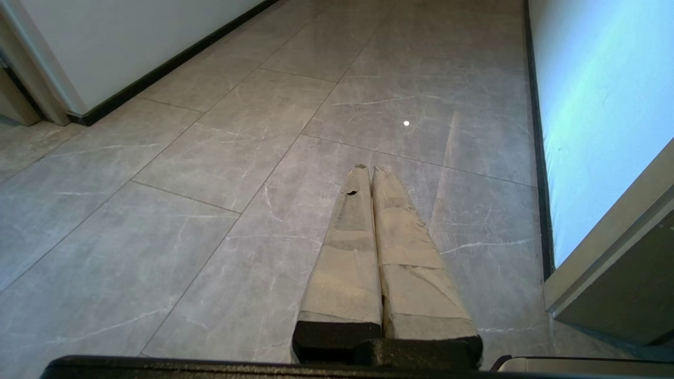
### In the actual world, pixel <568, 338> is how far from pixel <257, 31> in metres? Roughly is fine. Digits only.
2.0

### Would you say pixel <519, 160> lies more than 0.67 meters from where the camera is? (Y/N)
Y

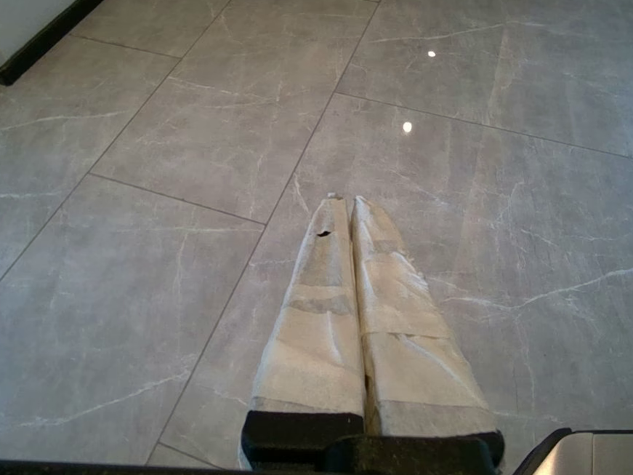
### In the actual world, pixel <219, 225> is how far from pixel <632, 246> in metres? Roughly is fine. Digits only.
0.8

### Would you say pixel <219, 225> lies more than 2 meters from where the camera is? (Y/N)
N

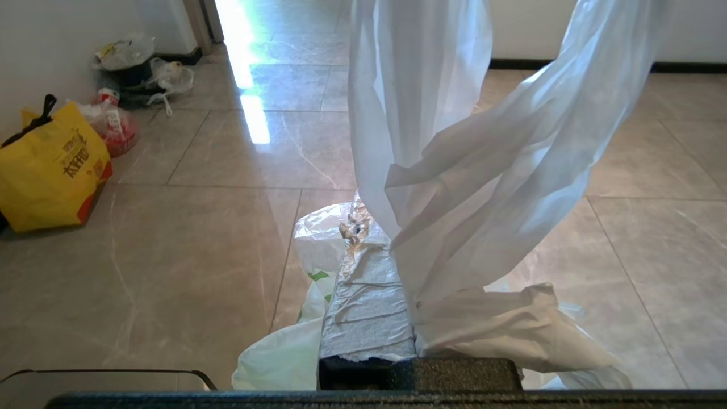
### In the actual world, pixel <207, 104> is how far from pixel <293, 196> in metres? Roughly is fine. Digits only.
0.6

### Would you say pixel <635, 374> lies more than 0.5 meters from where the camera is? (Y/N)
Y

